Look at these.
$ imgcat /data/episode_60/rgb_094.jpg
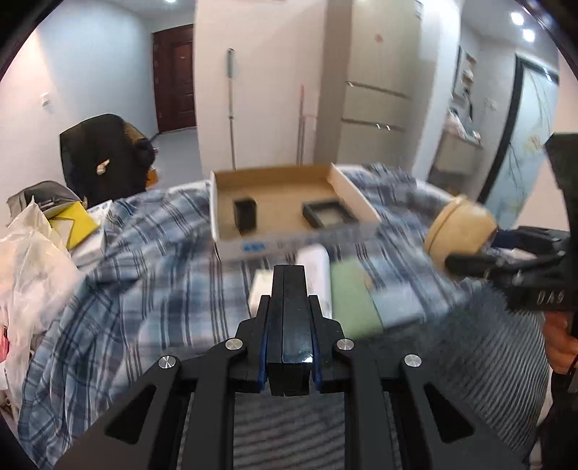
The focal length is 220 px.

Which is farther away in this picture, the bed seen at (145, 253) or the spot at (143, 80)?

Of the bed seen at (145, 253) and the spot at (143, 80), the one sitting further away is the spot at (143, 80).

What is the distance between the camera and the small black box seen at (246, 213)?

In this image, the depth of the small black box seen at (246, 213) is roughly 30.0 centimetres.

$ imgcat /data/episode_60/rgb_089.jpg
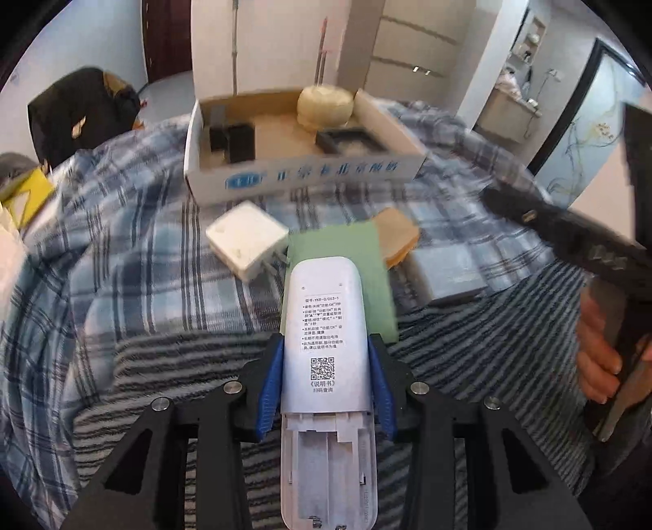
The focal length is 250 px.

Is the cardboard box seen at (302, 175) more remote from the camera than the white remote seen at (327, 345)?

Yep.

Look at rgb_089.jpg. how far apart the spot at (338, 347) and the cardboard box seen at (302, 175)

The direct distance between the spot at (338, 347) and the cardboard box seen at (302, 175) works out to 16.0 centimetres.

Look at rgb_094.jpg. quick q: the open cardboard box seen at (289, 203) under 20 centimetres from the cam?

Nope.

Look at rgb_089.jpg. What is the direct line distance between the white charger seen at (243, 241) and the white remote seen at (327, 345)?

In the real scene, the white charger seen at (243, 241) and the white remote seen at (327, 345) are separated by 10.2 centimetres, point to point.

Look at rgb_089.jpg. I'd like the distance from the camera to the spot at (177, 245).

The camera sees the spot at (177, 245) at a depth of 18.1 centimetres.

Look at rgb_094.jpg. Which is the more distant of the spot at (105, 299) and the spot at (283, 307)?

Between the spot at (105, 299) and the spot at (283, 307), the object deeper in the scene is the spot at (105, 299).

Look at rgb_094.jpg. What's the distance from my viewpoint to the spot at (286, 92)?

Relative to the camera, the spot at (286, 92) sits at a depth of 138.2 centimetres.

